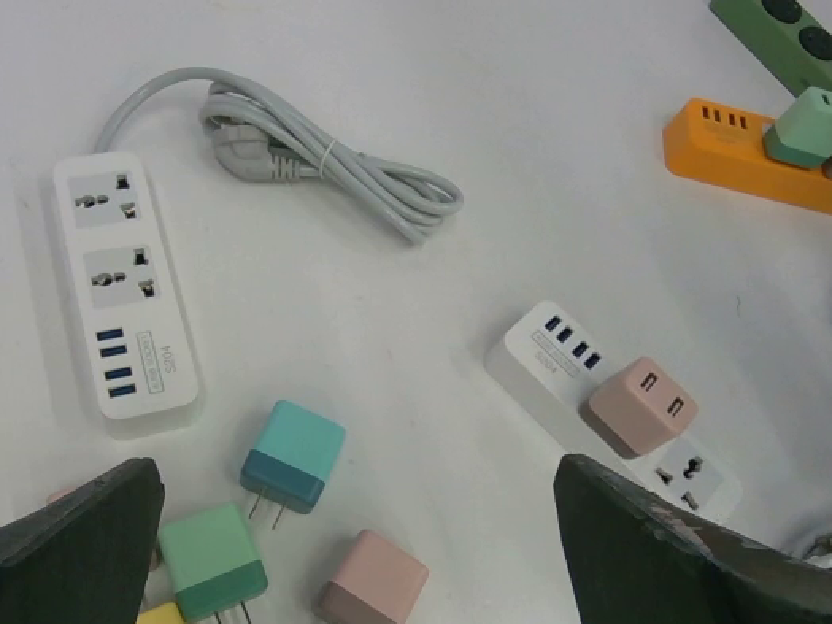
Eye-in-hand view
If this photo were rotated 90 degrees counterclockwise, would the white power strip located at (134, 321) end up above or below the teal plug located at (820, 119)?
Below
Which would a vertical shutter slit moving right-to-left across the frame expose last, the white power strip or the teal plug?
The white power strip
